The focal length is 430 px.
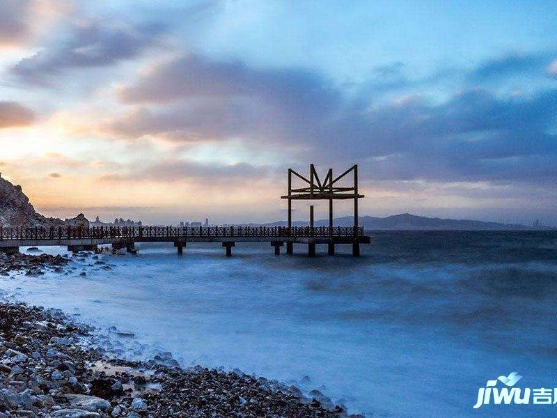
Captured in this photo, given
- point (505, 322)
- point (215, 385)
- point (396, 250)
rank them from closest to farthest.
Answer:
point (215, 385), point (505, 322), point (396, 250)

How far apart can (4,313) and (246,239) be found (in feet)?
104

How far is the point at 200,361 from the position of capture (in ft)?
31.9

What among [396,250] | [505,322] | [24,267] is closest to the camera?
[505,322]

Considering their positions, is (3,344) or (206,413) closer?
(206,413)

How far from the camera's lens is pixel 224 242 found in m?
43.1

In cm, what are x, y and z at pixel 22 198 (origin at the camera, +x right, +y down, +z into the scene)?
(-4760, -197, 7910)

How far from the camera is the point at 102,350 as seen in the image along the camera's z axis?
931 centimetres

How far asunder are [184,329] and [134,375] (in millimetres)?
5664

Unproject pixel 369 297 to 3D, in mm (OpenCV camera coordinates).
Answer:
(4624, 4527, 21810)

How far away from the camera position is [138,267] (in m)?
31.6

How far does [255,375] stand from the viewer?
29.0 ft

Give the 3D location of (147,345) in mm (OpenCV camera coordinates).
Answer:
(-3282, 3409, 10662)

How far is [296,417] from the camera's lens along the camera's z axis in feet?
21.2

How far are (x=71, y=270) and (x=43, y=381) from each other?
21303 mm

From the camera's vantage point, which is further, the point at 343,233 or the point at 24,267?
the point at 343,233

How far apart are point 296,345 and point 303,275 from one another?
18.6 m

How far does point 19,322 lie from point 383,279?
23384 mm

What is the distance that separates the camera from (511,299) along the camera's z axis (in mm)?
22744

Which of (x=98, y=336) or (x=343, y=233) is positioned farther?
(x=343, y=233)

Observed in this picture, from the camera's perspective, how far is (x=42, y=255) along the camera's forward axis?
31051 millimetres

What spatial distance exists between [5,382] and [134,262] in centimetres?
3031

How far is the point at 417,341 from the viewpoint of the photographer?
13142 millimetres
